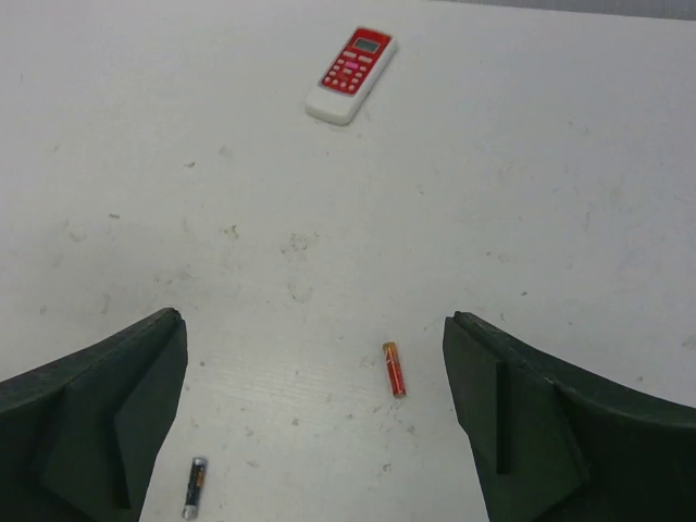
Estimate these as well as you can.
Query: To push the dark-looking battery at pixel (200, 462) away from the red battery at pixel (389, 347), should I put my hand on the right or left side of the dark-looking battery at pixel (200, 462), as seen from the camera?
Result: right
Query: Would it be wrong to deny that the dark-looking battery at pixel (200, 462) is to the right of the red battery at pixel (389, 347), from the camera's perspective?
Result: no
